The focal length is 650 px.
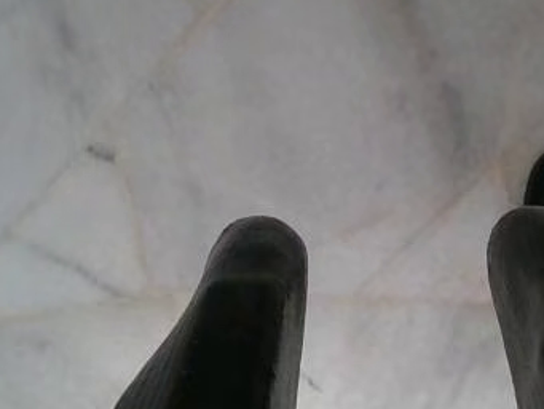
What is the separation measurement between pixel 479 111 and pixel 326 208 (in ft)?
0.570

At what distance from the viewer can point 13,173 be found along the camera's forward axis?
28.15 inches

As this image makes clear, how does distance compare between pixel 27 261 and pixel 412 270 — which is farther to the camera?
pixel 27 261

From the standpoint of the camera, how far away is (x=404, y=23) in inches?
23.80

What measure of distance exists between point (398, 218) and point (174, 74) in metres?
0.262

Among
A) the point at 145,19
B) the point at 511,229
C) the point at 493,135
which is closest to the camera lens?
the point at 511,229

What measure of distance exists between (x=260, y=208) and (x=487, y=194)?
0.221m

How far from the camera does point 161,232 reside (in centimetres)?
68.0

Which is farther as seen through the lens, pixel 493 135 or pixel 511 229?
pixel 493 135

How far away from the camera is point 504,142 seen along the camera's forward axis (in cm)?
58.9

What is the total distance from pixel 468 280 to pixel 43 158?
0.449m

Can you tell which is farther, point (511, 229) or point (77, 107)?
point (77, 107)

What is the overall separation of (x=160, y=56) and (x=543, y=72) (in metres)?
0.371

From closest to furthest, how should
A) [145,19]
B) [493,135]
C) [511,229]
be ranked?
[511,229] → [493,135] → [145,19]

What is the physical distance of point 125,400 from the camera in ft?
0.220

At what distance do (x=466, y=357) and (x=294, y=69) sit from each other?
0.326 m

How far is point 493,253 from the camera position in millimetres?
98

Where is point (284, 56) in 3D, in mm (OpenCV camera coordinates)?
(13, -143, 634)

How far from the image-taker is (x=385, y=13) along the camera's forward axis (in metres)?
0.608

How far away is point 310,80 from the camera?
630 mm

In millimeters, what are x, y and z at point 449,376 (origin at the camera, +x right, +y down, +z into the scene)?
(173, 168, 619)

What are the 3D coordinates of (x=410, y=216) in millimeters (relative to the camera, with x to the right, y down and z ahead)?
(134, 11, 617)

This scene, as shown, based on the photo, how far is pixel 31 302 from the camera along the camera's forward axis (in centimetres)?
72.3
